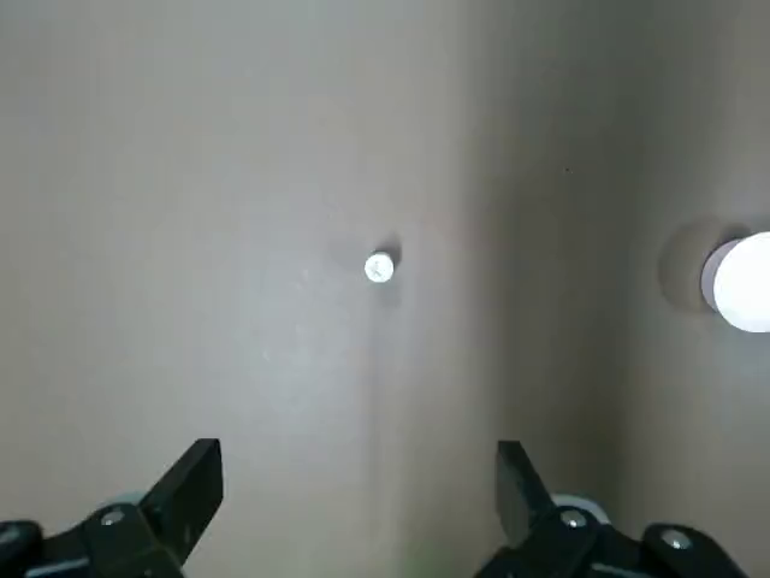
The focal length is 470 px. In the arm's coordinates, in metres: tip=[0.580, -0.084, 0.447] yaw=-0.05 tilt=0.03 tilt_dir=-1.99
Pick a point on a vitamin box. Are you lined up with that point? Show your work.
Vitamin box: pixel (379, 266)
Going straight down, the gripper lands at: (390, 280)
Offset right in the picture ≈ -0.012 m
Offset up in the picture ≈ 0.022 m
Picture right, in the arm's axes = (cos(yaw), sin(yaw)) = (cos(-0.05), sin(-0.05)) = (0.999, -0.050)
Picture up, in the arm's axes = (-sin(yaw), cos(yaw)) = (0.050, 0.999)
Move = offset right · picture right + offset up · picture up = -0.012 · (0.999, -0.050) + 0.022 · (0.050, 0.999) = (-0.011, 0.023) m
New position = tip + move = (0.580, -0.084) + (-0.011, 0.023) = (0.569, -0.061) m
Length of the move = √((-0.011)² + 0.023²) = 0.025 m
Lined up (within 0.02 m)? 0.025 ≥ 0.02, so no
